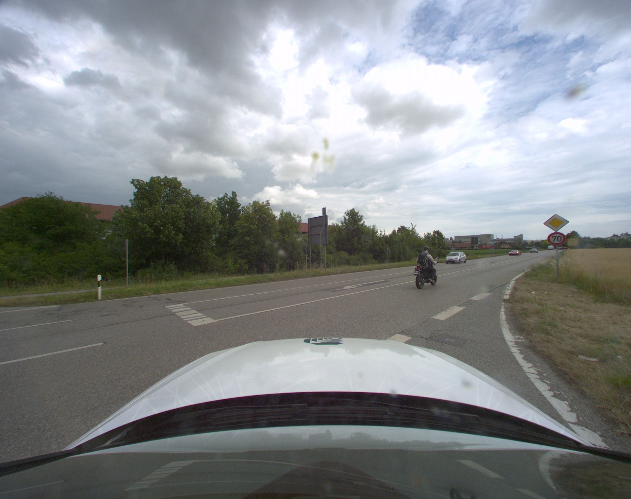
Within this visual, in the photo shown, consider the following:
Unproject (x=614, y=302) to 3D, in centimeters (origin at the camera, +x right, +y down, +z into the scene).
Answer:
(898, 166, 721)

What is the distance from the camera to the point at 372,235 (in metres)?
39.7

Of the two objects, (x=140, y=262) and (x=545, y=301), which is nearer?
(x=545, y=301)

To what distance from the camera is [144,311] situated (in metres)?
7.15

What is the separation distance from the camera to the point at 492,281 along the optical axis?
446 inches

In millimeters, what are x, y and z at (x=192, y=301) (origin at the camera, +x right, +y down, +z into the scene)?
(-4575, 1904, 8485)

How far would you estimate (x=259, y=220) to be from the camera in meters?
24.4

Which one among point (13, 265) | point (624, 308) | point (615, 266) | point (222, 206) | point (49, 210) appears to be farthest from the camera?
point (222, 206)

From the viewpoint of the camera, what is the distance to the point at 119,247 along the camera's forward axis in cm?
1893

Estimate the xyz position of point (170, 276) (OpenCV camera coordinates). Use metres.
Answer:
(-11.66, 2.17, 18.45)

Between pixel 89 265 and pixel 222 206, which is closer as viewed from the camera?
pixel 89 265

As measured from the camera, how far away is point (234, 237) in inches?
1131

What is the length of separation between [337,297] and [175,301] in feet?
19.5

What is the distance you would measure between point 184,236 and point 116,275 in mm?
5725

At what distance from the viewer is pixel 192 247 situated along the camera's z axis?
1966cm

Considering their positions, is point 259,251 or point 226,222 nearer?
point 259,251

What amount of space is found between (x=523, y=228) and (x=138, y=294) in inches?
723

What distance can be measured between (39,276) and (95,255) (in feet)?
10.3

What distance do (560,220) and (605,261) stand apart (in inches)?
238

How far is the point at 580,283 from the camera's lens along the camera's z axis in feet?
30.7

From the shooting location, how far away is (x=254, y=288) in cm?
1184

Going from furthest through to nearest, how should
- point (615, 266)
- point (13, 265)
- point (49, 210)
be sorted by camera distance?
point (49, 210) > point (13, 265) > point (615, 266)

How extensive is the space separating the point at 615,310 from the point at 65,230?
32.0 metres
